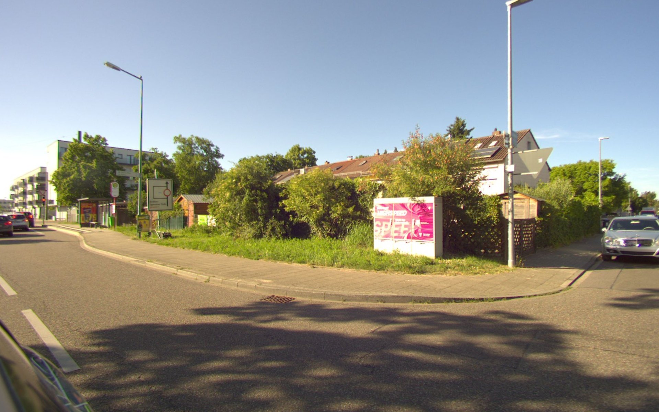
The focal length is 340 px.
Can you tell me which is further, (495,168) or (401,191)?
(401,191)

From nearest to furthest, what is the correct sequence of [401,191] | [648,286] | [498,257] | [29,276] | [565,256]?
[648,286]
[29,276]
[498,257]
[401,191]
[565,256]

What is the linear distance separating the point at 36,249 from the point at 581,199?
86.2ft

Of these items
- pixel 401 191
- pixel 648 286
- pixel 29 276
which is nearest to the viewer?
pixel 648 286

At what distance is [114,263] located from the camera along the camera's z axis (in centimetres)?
1037

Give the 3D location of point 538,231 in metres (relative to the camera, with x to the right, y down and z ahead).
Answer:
(7.56, 0.91, 12.10)

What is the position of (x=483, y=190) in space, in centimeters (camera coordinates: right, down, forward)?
(454, -39, 975)

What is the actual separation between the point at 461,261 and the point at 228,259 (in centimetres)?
659

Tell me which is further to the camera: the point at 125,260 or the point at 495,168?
the point at 125,260

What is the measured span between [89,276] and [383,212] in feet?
25.7

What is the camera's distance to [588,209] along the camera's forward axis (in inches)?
783

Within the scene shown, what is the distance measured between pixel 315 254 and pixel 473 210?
4625mm

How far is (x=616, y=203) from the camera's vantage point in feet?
140

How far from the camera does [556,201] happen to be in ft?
41.6

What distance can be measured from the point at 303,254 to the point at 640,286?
7.57m

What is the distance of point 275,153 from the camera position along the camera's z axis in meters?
64.3

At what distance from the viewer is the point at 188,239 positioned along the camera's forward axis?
16.8 metres

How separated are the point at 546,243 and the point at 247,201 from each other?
11847mm

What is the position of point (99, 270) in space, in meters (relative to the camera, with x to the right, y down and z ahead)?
(-6.00, 1.70, 9.12)

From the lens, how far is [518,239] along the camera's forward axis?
10457 mm

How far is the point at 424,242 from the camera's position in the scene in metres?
9.44

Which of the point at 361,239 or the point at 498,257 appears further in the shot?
the point at 361,239

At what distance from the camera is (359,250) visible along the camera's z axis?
10.6 meters
